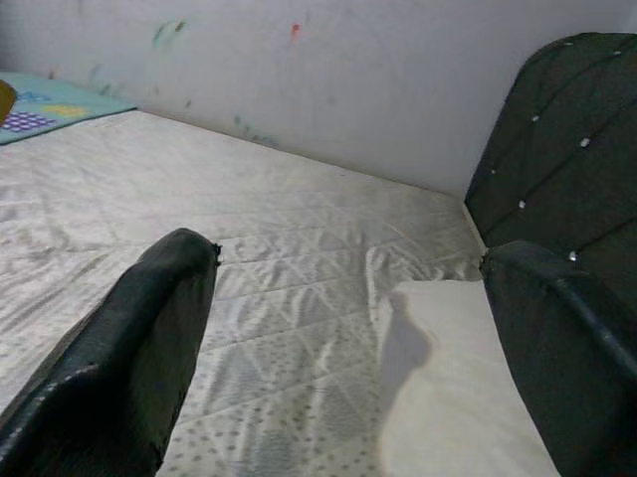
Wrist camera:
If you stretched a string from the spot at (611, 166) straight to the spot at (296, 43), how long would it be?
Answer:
Roughly 95.7 cm.
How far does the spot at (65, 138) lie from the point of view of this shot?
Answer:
Roughly 107.7 cm.
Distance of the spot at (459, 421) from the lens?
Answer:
Roughly 39.2 cm.
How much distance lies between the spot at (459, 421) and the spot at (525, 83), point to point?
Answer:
Roughly 101.6 cm.
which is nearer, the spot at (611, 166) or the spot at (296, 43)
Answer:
The spot at (611, 166).
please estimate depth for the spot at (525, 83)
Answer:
Roughly 110.4 cm.
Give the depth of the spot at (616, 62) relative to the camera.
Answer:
Roughly 77.0 cm.
